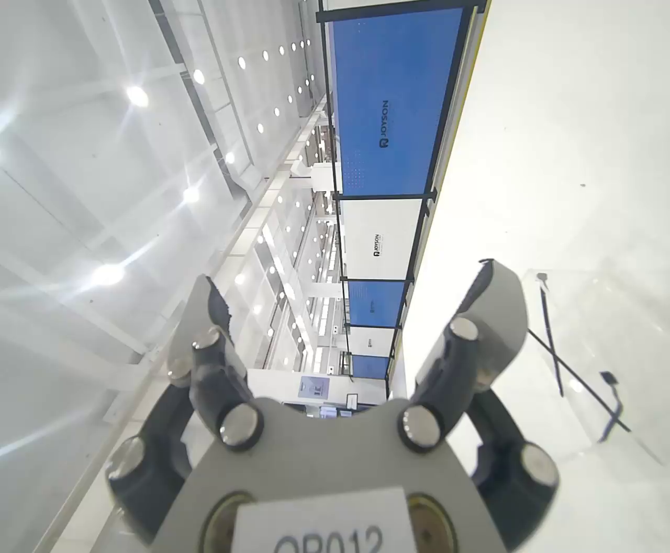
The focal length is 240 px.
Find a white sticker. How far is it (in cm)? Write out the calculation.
Pixel: (321, 520)
Edges: (235, 519), (410, 519)
Apparent size = 410 − 235 = 175 px
True size ≈ 3.3 cm
Depth = focal length × true size / apparent size = 240 × 3.3 / 175 = 4.5 cm
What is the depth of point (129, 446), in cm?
6.2
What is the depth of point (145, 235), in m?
2.649
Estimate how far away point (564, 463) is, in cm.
17.5
